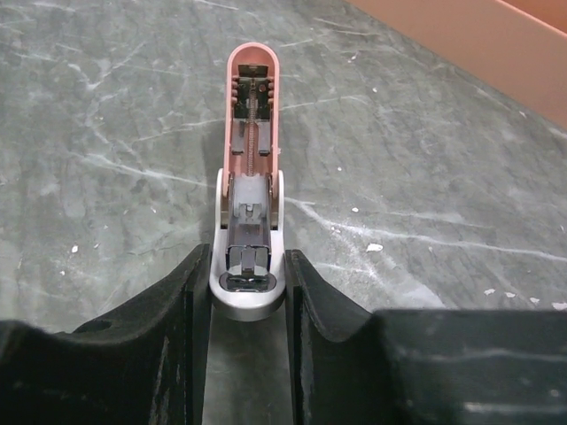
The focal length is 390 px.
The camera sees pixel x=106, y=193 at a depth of 17.3 centimeters.
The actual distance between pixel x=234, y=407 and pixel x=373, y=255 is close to 8.5 centimeters.
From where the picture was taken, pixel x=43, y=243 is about 16.0 centimeters away.
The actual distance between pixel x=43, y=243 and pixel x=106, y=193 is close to 3.4 centimeters.
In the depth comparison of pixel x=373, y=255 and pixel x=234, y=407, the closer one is pixel x=234, y=407.
